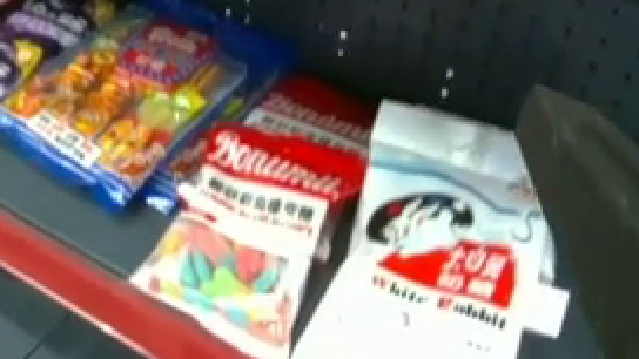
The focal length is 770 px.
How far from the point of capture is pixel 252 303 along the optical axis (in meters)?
0.548

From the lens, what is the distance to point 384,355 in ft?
1.758

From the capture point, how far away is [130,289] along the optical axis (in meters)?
0.562

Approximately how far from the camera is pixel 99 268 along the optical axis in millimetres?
573

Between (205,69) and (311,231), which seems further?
(205,69)

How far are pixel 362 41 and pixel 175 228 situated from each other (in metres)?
0.253

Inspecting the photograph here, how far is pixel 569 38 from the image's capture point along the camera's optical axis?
2.066ft

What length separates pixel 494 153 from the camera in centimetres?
61.6

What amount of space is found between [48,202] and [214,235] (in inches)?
5.71

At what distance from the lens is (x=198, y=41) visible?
710mm

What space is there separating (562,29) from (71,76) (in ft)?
1.316

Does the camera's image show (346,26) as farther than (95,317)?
Yes

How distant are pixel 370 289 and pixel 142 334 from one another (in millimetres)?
167

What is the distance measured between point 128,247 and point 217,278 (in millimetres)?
80

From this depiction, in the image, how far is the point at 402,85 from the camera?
2.371 feet

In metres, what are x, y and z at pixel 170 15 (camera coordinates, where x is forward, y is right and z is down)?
(0.737, -0.144, -0.159)

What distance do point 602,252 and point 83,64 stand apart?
0.624 meters

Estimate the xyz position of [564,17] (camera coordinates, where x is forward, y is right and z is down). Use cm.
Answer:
(62.1, 17.9, -12.2)

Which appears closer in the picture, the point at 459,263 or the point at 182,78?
the point at 459,263

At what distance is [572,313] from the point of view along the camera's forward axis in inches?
23.71

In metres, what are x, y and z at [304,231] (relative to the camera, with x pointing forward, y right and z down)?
(0.569, -0.012, 0.038)
